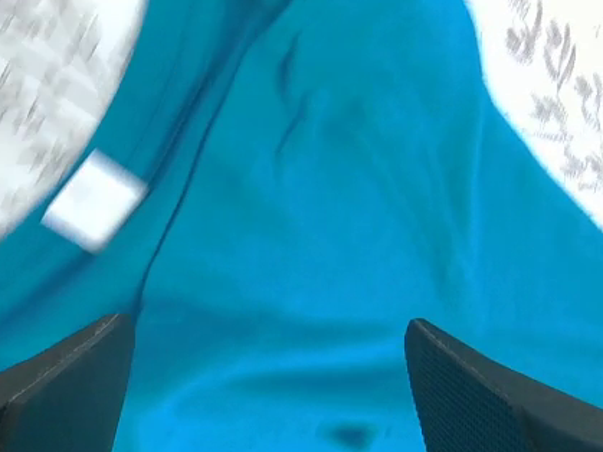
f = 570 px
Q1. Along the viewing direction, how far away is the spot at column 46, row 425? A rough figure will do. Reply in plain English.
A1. I'd estimate 9 cm.

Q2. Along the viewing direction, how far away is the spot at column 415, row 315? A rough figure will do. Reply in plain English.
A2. I'd estimate 25 cm.

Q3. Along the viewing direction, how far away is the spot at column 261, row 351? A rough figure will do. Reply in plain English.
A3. I'd estimate 23 cm.

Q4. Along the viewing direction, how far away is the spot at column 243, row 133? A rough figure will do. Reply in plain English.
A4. I'd estimate 19 cm.

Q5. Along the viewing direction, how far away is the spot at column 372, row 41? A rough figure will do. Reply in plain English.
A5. I'd estimate 19 cm.

